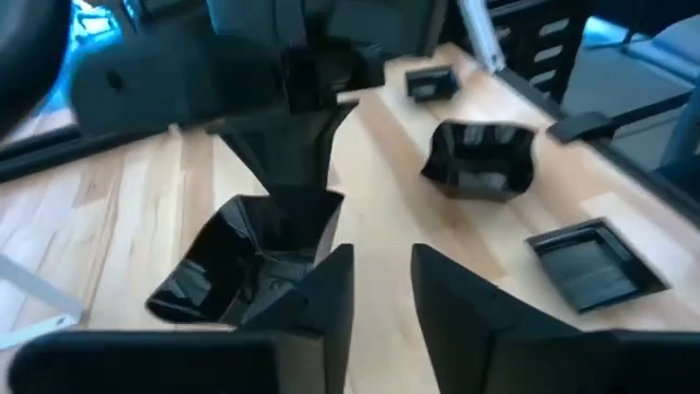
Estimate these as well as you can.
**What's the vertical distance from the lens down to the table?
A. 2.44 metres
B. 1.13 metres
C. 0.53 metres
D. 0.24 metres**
D

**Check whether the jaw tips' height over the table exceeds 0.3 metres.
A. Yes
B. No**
B

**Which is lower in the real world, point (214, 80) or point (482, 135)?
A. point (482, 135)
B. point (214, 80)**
A

